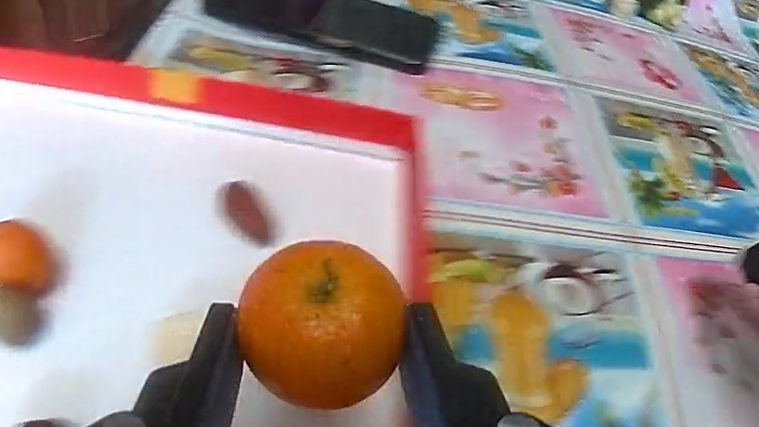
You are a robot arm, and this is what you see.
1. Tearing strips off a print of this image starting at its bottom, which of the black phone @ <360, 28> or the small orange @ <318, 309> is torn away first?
the small orange
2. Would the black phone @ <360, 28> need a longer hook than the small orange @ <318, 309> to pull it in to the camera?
yes
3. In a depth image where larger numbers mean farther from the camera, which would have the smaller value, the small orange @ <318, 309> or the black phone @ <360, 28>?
the small orange
